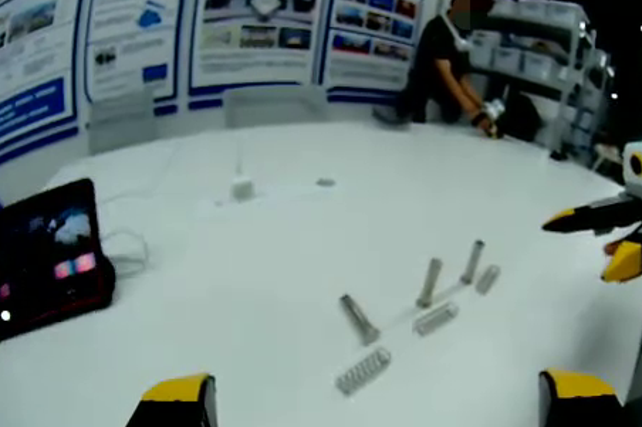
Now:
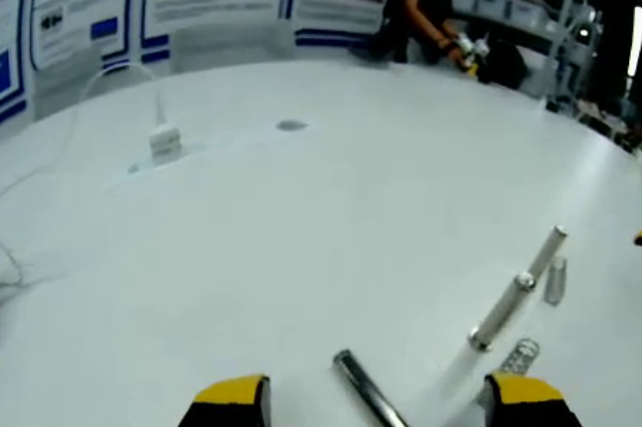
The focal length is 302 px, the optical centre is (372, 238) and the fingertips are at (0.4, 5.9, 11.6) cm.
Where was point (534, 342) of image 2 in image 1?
[456, 304]
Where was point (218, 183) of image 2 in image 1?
[282, 218]
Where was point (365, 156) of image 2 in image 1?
[380, 205]
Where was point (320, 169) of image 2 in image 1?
[349, 213]
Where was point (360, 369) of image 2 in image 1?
[352, 302]
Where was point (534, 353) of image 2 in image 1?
[455, 311]
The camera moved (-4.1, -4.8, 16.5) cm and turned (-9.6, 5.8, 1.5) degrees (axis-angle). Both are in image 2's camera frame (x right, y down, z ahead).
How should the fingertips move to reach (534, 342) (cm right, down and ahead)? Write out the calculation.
Match in image 1: (456, 304)
Lens distortion: too large to triangulate
Estimated depth ≈ 16.7 cm
Right of the camera ≈ 10.5 cm
Down from the camera ≈ 6.7 cm
From the fingertips = (right, down, depth) - fingertips = (10.5, 6.7, 16.7) - (0.4, 5.9, 11.6) = (10.1, 0.8, 5.1) cm
Would the fingertips close on that exact spot? no
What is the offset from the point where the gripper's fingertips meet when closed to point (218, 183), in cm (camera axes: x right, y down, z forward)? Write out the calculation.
Match in image 1: (282, 218)
Lens distortion: too large to triangulate
Estimated depth ≈ 25.0 cm
Right of the camera ≈ -14.3 cm
Down from the camera ≈ -5.1 cm
From the fingertips = (right, down, depth) - fingertips = (-14.3, -5.1, 25.0) - (0.4, 5.9, 11.6) = (-14.7, -11.0, 13.4) cm
Would the fingertips close on that exact spot? no
